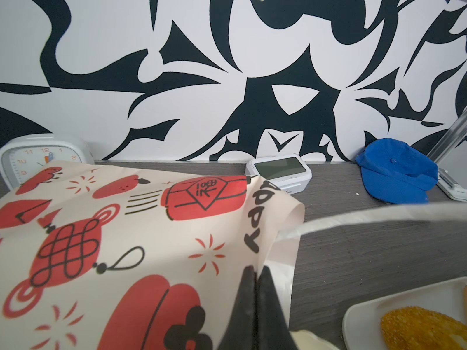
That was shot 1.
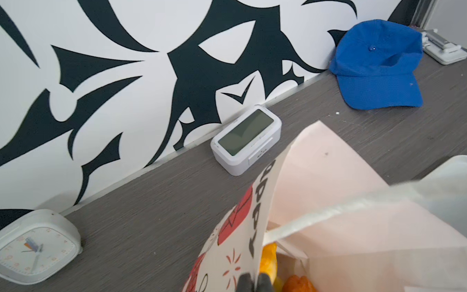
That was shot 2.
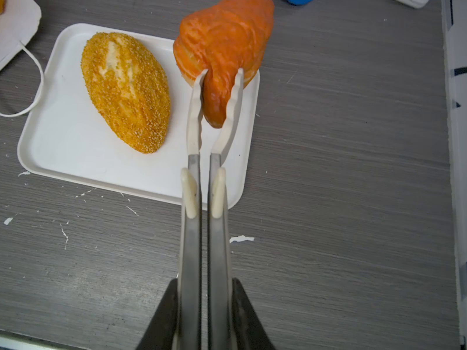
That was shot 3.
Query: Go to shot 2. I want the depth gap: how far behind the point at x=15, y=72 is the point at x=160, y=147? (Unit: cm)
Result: approximately 18cm
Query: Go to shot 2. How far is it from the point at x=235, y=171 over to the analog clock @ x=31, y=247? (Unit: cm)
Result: approximately 32cm
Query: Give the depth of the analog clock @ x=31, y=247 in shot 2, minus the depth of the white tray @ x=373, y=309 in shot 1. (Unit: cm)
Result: 9cm
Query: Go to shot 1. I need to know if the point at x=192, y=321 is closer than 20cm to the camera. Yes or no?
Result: yes
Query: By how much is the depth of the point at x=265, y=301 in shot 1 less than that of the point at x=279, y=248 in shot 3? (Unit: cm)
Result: 19cm
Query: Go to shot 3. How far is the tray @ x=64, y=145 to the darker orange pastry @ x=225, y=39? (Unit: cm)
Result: approximately 25cm
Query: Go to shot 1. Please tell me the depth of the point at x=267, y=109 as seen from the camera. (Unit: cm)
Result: approximately 44cm
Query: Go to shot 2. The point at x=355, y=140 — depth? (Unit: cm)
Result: approximately 45cm
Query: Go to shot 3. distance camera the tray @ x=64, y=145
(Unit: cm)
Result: approximately 24cm
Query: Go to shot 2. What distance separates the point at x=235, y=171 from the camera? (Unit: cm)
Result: approximately 43cm
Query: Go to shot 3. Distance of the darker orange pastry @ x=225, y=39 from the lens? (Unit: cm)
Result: approximately 15cm
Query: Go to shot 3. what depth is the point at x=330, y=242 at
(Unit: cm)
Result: approximately 28cm
